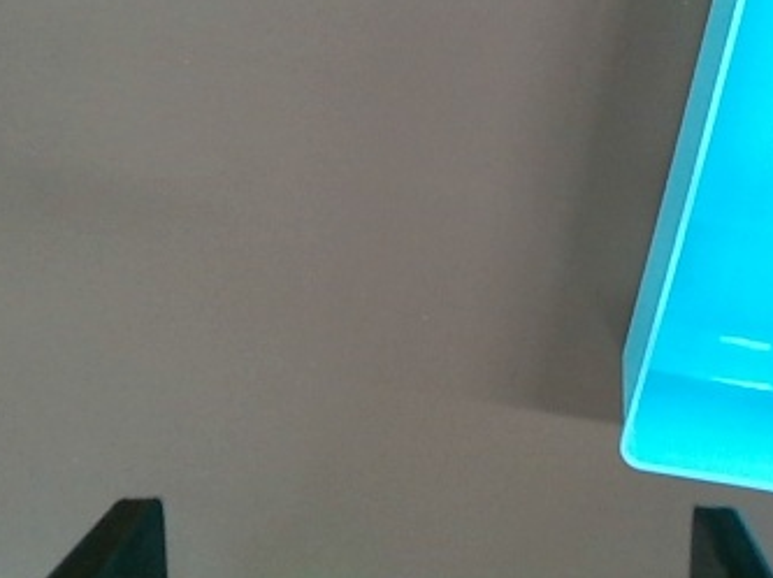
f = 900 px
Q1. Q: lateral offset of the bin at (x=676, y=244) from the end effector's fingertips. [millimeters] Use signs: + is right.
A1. +107

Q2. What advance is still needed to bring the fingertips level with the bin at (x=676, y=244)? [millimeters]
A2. 303

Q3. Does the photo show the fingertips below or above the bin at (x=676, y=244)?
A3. below

